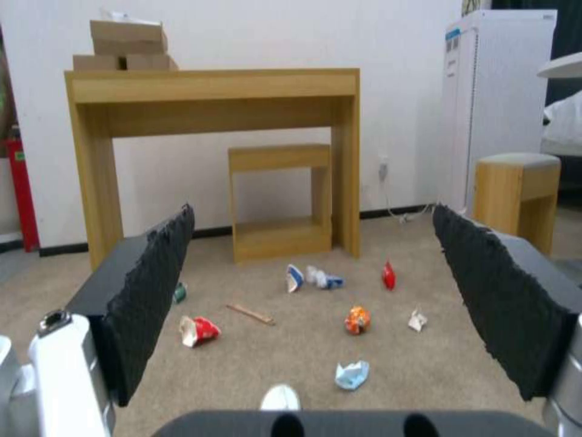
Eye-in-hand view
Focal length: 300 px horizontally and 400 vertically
depth at pixel (358, 335) = 1.06m
depth at pixel (283, 226) = 1.95m
depth at pixel (353, 214) = 1.64m
